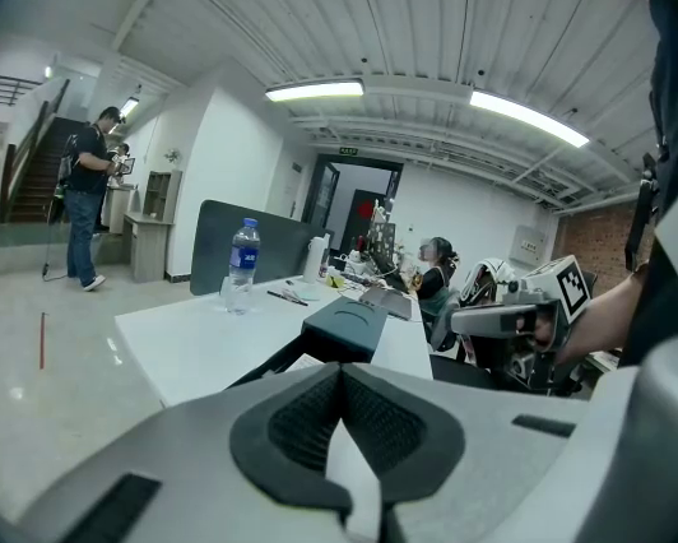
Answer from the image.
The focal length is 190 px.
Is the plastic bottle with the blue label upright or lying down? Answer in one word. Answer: Upright
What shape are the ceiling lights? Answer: Long and rectangular
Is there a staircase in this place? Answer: Yes, on the left
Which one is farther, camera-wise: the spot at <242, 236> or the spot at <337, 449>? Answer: Looks like the spot at <242, 236>.
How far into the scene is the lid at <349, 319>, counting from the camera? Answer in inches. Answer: 17.0 in.
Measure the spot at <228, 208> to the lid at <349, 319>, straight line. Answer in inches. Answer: Roughly 15.2 in in a straight line.
